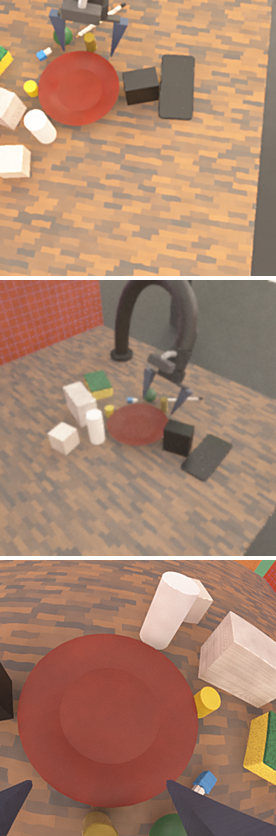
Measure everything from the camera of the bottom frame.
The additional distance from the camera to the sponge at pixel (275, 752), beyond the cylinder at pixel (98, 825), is 7.1 centimeters.
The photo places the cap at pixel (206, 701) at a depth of 18.7 centimeters.
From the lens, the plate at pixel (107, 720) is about 17.6 centimeters away.
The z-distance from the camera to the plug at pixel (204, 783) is 16.6 centimeters.
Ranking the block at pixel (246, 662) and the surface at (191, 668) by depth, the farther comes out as the surface at (191, 668).
